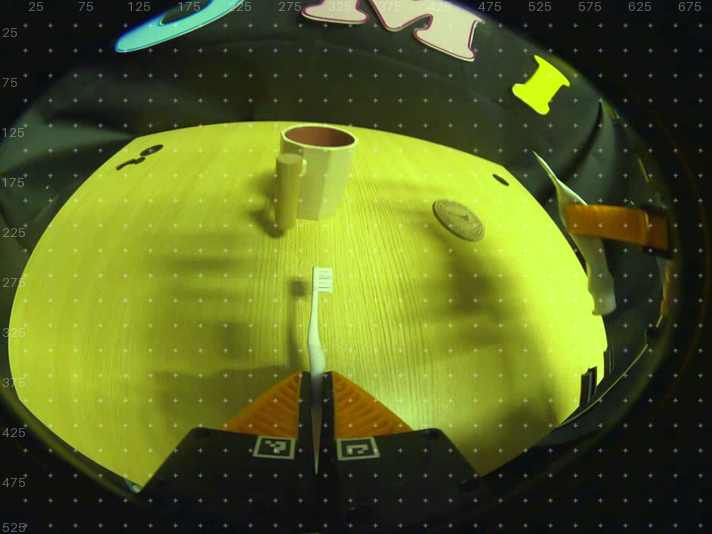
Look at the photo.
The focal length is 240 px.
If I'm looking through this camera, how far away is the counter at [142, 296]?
Relative to the camera, the counter at [142, 296] sits at a depth of 0.151 m.

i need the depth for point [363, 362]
From the viewpoint of this photo, point [363, 362] is 0.178 m away.

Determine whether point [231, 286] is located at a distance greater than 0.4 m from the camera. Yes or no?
no

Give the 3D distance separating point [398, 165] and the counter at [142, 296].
A straight line from point [398, 165] to the counter at [142, 296] would be 0.447 m long.

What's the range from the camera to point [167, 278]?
Looking through the camera, point [167, 278] is about 0.171 m away.

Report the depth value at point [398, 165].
Along the camera's viewing axis, point [398, 165] is 0.401 m out.

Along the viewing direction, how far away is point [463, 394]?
From the viewpoint of this photo, point [463, 394] is 0.178 m away.

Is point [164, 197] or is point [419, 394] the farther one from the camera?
Measured from the camera, the farther of point [164, 197] and point [419, 394] is point [164, 197].

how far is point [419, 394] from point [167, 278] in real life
The 3D distance between point [167, 278] and point [419, 394] comes to 0.258 m.

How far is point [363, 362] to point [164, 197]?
Measured in 3D, the distance from point [363, 362] to point [164, 197] is 0.328 m.

